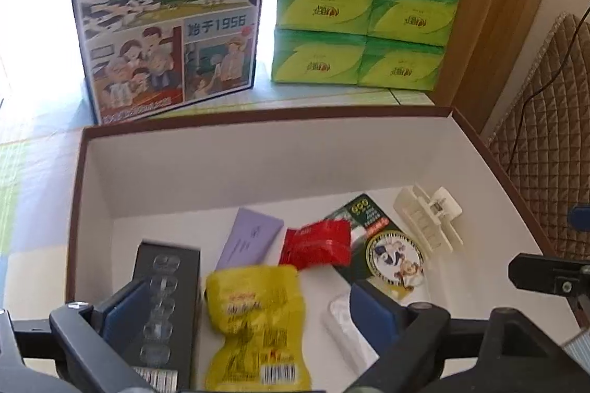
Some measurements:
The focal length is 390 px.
Prompt: Which side of the red packet @ (317, 244), right or left in the camera view, faces away from the white clip @ (428, 215)?
Response: Left.

Prompt: If you trim the photo inward from its left edge, which gets cut off first, the white clip @ (428, 215) or the yellow snack packet @ (257, 305)?
Response: The yellow snack packet.

Prompt: In top-left-origin pixel coordinates, would checking whether the y of the red packet @ (317, 244) is below the y of the yellow snack packet @ (257, 305) numerically return true?
Response: Yes.

